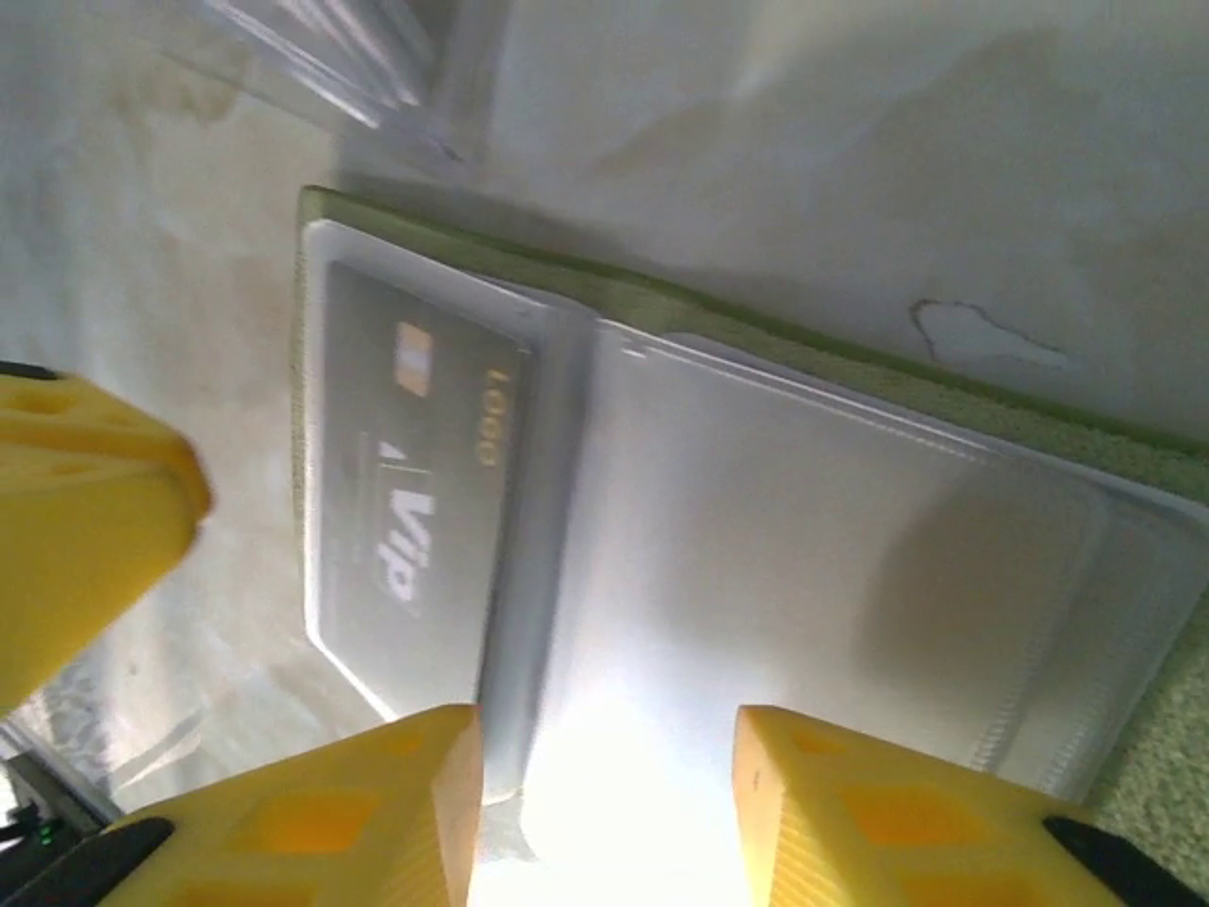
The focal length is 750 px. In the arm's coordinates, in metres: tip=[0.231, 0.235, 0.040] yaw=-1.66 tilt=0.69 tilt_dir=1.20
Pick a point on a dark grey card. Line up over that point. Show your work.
Dark grey card: pixel (422, 382)
Going straight down, the gripper lands at: (686, 680)
Offset right in the picture ≈ -0.047 m
Offset up in the picture ≈ 0.040 m
Picture right, in the arm's axes = (cos(yaw), sin(yaw)) = (cos(-1.66), sin(-1.66)) = (-0.089, -0.996)
Picture up, in the arm's axes = (-sin(yaw), cos(yaw)) = (0.996, -0.089)
Move = offset right * picture right + offset up * picture up = -0.047 * (-0.089, -0.996) + 0.040 * (0.996, -0.089) = (0.044, 0.043) m
Goal = tip + move = (0.231, 0.235) + (0.044, 0.043) = (0.275, 0.278) m
Distance to move = sqrt(0.044^2 + 0.043^2) = 0.062 m
Lined up before the move (within 0.02 m)? 0.062 >= 0.02, so no
